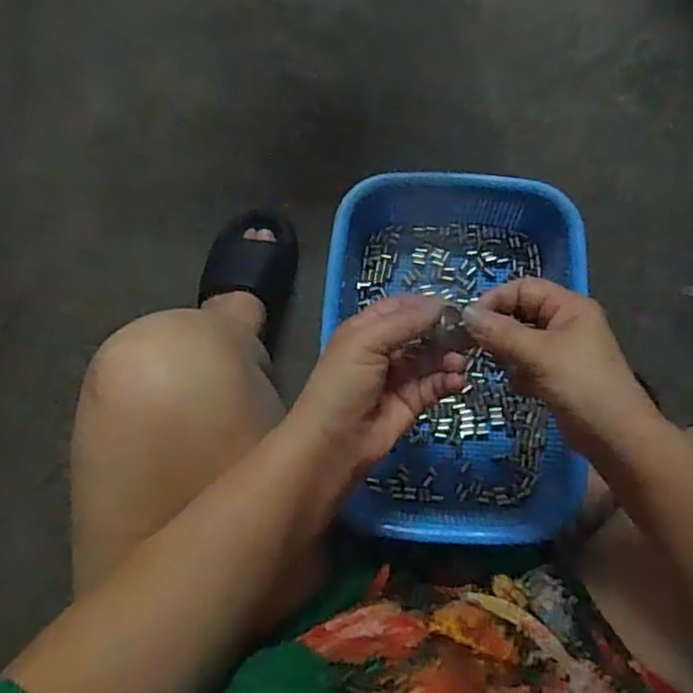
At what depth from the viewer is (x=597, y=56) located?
2.896 feet

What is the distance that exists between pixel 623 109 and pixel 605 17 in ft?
0.474

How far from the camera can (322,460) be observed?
0.359m

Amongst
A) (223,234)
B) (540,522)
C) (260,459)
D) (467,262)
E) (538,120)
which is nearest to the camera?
(260,459)

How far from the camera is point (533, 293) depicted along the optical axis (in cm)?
37.7

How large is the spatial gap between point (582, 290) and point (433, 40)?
622 mm

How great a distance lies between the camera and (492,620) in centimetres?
42.1

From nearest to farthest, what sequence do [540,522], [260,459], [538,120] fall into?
[260,459] < [540,522] < [538,120]

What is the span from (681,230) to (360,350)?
681mm

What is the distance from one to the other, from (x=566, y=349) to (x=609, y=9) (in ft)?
2.569

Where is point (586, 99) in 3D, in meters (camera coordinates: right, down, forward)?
(0.366, -0.377, 0.891)

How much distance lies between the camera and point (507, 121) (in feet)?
3.023

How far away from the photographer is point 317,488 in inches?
14.25

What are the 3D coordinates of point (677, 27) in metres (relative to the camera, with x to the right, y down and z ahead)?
(0.481, -0.464, 0.832)

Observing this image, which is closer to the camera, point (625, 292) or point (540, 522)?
point (540, 522)

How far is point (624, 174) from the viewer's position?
87.3 centimetres

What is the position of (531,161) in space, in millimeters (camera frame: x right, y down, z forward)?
(286, -286, 918)

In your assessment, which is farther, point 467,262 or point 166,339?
point 467,262

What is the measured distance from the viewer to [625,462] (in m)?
0.331

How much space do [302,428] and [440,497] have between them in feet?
0.713

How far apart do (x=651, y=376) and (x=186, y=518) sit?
737 millimetres

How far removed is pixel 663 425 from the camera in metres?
0.319

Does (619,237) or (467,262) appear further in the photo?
(619,237)
